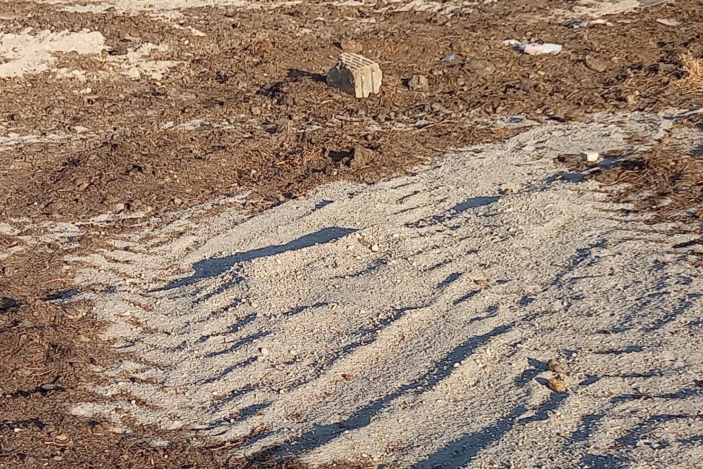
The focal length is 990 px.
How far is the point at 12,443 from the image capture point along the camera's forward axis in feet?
14.6

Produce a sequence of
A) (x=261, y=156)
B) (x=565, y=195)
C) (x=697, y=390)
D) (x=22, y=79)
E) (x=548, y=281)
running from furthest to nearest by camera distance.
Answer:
(x=22, y=79)
(x=261, y=156)
(x=565, y=195)
(x=548, y=281)
(x=697, y=390)

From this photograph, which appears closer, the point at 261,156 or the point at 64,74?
the point at 261,156

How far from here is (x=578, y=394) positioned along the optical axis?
4586mm

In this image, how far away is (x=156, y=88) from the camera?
32.8 feet

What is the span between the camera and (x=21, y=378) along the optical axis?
5.09 metres

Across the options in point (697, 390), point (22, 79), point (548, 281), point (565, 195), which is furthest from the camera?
point (22, 79)

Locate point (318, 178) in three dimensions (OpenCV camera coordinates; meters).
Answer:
(-0.25, -0.41, 7.41)

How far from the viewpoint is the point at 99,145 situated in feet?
28.5

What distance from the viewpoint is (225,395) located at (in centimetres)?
496

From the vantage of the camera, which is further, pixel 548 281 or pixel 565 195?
pixel 565 195

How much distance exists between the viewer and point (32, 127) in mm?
9261

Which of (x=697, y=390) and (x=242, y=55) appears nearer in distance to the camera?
(x=697, y=390)

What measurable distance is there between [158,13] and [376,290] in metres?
7.96

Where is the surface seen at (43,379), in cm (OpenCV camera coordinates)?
(-159, 75, 510)

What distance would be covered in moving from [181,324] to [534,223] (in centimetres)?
232

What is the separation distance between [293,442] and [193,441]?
0.47m

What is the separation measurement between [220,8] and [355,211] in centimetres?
667

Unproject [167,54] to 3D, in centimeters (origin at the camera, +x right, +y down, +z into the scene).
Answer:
(-197, -192, 1078)

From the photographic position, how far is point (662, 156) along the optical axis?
23.3ft

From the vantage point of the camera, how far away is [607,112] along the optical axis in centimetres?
827

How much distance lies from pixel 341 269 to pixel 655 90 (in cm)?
401

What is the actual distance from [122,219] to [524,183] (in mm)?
2880
